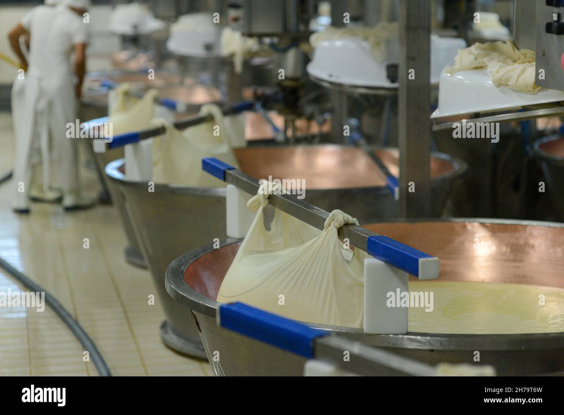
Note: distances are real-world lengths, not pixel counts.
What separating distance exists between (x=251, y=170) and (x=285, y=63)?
59 centimetres

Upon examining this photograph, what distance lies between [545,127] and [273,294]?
3772 millimetres

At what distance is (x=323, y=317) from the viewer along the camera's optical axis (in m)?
1.92

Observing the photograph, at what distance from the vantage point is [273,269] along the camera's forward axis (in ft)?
6.54

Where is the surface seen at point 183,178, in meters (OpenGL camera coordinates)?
(-0.43, 0.13, -3.51)

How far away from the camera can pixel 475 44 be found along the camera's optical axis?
6.66ft

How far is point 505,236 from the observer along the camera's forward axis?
246 centimetres

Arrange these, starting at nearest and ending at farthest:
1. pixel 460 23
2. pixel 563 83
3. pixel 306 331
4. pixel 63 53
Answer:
pixel 306 331 < pixel 563 83 < pixel 460 23 < pixel 63 53

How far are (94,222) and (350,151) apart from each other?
232 cm

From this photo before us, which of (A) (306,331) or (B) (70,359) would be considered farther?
(B) (70,359)

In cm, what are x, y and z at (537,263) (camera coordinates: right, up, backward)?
(77, -17, -242)

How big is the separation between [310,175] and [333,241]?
2.06m

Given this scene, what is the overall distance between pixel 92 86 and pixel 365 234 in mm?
5632

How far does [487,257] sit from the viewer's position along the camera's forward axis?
248cm

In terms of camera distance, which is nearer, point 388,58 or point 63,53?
point 388,58

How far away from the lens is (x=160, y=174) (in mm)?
3459

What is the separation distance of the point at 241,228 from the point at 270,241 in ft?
0.81

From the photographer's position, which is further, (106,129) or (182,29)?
(182,29)

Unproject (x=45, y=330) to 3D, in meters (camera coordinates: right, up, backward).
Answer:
(-1.05, -0.54, -3.54)

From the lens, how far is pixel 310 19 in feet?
13.2

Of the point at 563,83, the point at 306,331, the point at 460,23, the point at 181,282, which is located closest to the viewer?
the point at 306,331

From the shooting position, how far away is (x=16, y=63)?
6.00 m

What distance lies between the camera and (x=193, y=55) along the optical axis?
5.64 m
